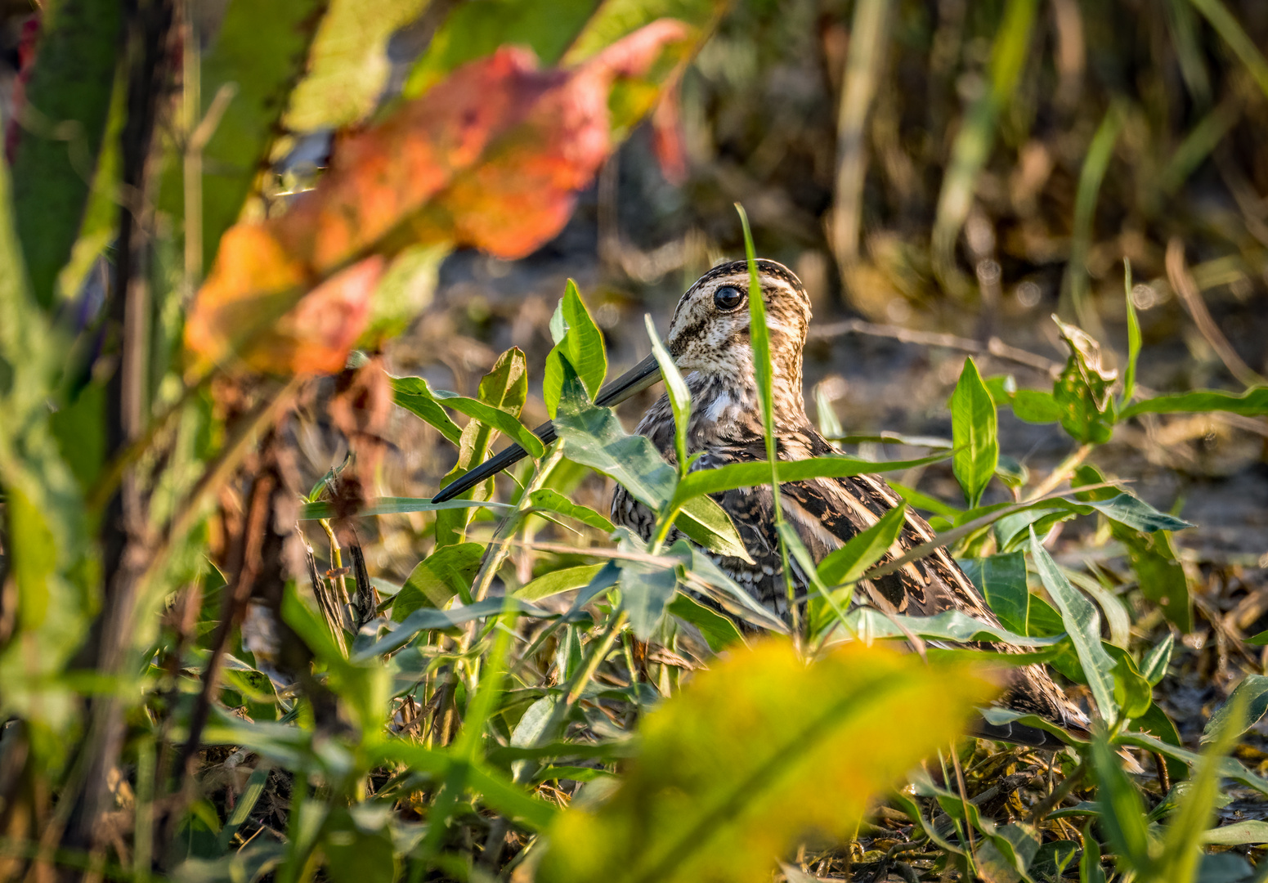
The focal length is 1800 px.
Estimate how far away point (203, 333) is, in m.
0.296
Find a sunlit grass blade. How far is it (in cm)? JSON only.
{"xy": [766, 397], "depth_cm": 36.0}
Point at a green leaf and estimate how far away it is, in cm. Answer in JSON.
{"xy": [789, 472], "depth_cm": 37.1}
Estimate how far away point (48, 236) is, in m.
0.308
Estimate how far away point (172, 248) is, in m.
0.303
